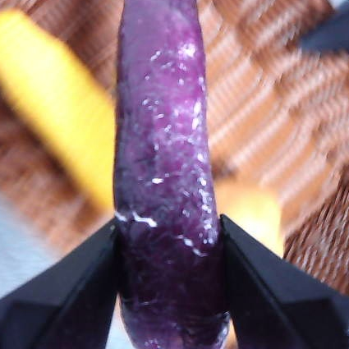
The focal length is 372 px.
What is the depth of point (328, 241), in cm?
28.8
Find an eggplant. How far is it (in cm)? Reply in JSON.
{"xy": [164, 161], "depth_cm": 10.2}
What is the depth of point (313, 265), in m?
0.283
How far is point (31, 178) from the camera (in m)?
0.242
